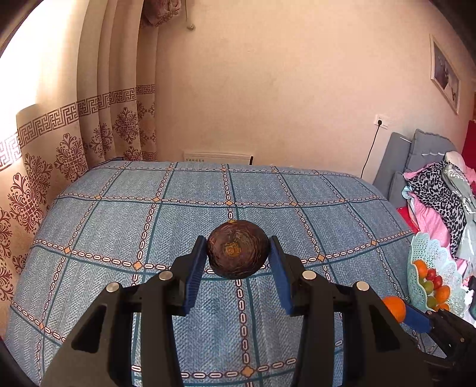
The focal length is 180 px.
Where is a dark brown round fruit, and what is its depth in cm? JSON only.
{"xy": [237, 246], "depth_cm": 10.9}
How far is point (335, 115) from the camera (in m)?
0.973
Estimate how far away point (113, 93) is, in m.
0.474
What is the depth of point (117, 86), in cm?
46.5
